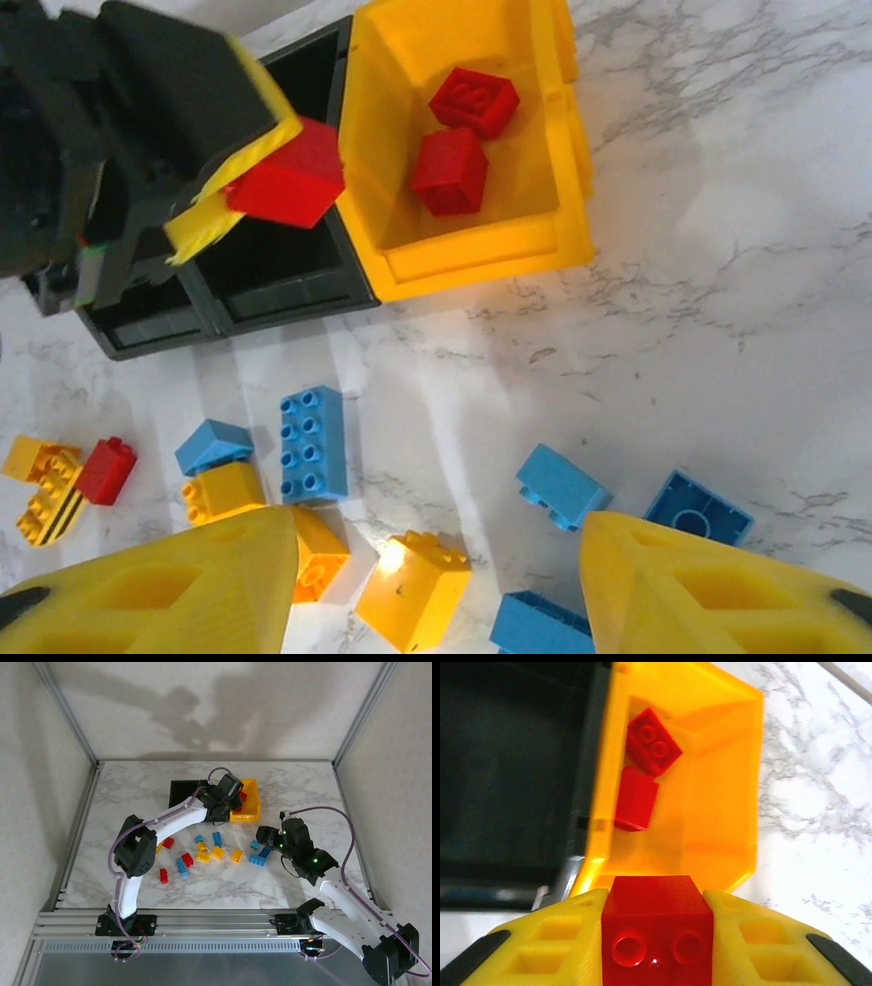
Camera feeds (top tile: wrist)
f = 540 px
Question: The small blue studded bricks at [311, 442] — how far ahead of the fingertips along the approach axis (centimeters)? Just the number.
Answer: 17.9

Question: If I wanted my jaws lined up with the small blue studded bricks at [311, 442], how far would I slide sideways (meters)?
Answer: left: 0.073

